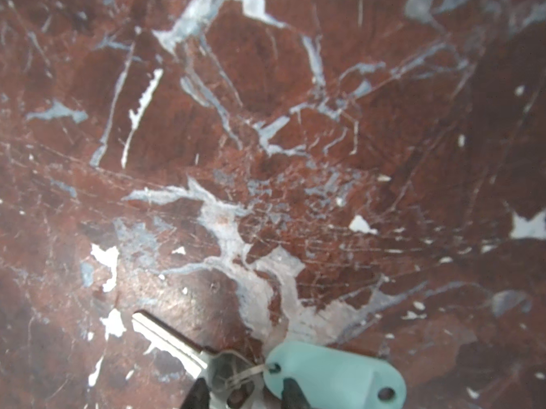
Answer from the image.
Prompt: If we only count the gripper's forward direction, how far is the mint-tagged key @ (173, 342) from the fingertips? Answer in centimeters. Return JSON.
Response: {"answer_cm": 1.3}

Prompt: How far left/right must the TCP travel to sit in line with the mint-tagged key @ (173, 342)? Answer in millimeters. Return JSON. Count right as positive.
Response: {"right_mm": -24}

